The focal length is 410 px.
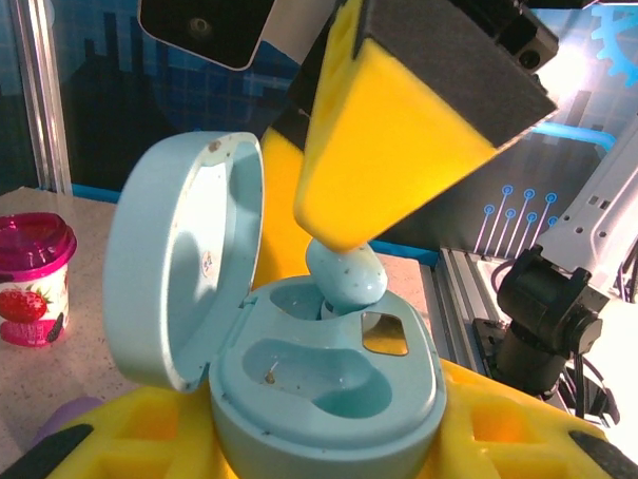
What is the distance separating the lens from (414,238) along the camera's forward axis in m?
0.739

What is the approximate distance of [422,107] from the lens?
0.078m

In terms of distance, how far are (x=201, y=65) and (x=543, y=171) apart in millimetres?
582

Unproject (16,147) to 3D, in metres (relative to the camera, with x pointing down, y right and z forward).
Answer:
(-0.157, -0.516, 0.693)

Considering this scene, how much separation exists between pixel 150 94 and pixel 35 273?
17.36 inches

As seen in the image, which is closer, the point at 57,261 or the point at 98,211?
the point at 57,261

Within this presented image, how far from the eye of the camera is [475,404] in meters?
0.068

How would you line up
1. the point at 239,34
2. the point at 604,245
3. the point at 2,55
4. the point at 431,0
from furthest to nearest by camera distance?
the point at 2,55, the point at 604,245, the point at 239,34, the point at 431,0

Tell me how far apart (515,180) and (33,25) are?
81.2 centimetres

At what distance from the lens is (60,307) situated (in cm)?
40.3

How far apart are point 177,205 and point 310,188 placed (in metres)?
0.036

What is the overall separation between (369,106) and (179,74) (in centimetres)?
68.9

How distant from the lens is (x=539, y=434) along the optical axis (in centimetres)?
6.1

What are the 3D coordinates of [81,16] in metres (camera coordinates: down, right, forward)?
(-0.361, -0.384, 0.655)

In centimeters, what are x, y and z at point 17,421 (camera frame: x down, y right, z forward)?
(14.8, -24.5, 33.3)

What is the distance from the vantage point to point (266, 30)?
5.73 inches

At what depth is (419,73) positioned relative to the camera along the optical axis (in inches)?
3.14

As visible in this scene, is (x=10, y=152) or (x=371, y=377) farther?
(x=10, y=152)

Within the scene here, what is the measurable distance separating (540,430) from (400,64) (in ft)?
0.220

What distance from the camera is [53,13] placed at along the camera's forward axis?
0.659m

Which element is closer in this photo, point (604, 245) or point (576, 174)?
point (604, 245)

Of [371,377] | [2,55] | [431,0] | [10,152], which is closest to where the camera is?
[371,377]

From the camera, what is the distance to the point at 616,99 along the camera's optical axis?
605mm
